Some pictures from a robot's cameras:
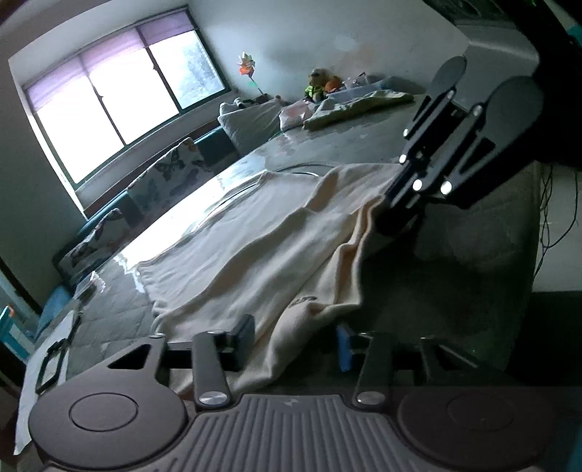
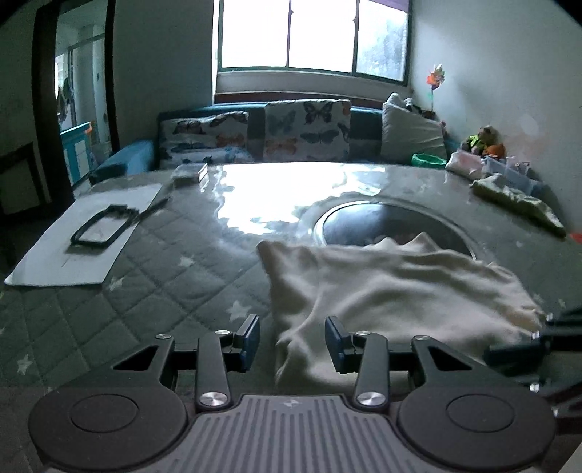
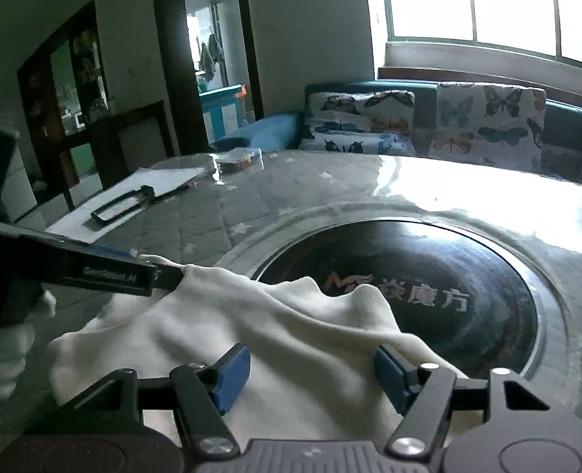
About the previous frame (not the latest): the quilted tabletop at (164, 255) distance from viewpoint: 12 inches
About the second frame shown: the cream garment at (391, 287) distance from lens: 9 inches
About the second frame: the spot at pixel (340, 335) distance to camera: 5 inches
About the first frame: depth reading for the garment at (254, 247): 10 inches
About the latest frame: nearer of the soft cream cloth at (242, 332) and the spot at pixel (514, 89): The soft cream cloth at (242, 332)
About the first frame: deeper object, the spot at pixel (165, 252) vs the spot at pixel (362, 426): The spot at pixel (165, 252)
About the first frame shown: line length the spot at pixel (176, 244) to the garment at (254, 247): 8 inches
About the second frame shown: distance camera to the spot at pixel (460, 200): 20 inches
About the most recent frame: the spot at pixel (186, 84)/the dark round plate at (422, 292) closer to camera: The dark round plate at (422, 292)
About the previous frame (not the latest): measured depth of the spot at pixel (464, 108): 68 inches
